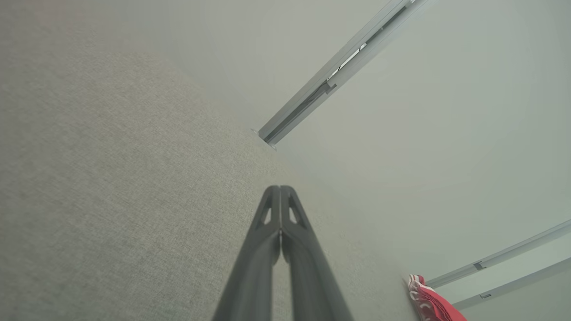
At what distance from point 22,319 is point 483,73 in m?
0.891

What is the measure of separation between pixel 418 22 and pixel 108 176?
0.712m

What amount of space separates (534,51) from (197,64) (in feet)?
2.864

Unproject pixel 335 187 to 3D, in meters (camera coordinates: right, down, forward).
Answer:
(0.176, 0.094, 0.843)

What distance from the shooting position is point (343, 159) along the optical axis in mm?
788

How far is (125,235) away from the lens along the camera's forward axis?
0.154 m

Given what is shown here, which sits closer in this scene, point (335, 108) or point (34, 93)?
point (34, 93)

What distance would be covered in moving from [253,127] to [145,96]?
1.594ft

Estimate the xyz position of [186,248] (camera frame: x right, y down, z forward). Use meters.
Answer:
(-0.077, 0.068, 0.179)

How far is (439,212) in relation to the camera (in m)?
0.862

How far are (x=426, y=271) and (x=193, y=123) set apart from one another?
1.168 m

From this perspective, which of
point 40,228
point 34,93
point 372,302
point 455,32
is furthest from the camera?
point 455,32

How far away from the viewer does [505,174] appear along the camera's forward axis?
0.766 m

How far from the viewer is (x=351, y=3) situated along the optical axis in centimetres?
57.3

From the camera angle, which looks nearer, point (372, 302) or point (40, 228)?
point (40, 228)

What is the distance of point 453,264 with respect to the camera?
0.989 metres

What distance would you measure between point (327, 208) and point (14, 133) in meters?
0.400

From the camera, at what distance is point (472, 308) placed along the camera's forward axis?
0.882 meters

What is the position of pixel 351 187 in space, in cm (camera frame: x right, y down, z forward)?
(23.0, 9.4, 83.8)

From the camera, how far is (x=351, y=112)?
2.338 ft

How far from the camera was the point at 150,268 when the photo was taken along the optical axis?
15.2 cm

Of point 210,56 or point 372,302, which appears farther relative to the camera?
point 210,56

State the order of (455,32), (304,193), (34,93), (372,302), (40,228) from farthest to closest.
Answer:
(455,32) > (304,193) > (372,302) > (34,93) > (40,228)
